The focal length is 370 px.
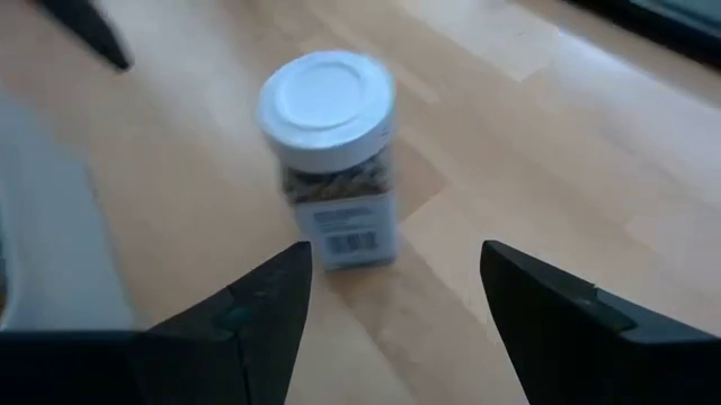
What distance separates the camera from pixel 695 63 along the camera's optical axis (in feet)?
0.85

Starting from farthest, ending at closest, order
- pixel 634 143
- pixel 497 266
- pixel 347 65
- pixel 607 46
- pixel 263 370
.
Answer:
1. pixel 607 46
2. pixel 634 143
3. pixel 347 65
4. pixel 497 266
5. pixel 263 370

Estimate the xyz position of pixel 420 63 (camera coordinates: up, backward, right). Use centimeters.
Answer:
(10.9, -28.7, 4.8)

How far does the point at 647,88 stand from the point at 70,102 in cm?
44.4

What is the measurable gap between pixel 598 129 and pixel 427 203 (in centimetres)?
12.6

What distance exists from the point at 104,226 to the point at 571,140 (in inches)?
12.11

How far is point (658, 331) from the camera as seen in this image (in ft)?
0.20

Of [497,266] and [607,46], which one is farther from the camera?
[607,46]

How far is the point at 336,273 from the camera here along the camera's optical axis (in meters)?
0.20

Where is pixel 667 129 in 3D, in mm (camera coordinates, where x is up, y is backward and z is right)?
(47, -232, 197)

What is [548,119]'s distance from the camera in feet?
0.81

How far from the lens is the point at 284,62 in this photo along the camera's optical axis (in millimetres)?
303

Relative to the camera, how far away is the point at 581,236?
201mm

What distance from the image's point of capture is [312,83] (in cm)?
12.7

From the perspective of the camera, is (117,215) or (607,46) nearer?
(117,215)

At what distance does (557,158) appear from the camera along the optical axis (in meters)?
0.23

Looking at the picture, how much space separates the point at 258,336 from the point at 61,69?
39.3 cm

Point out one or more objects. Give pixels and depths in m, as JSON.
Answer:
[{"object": "jar", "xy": [328, 146], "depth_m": 0.114}]
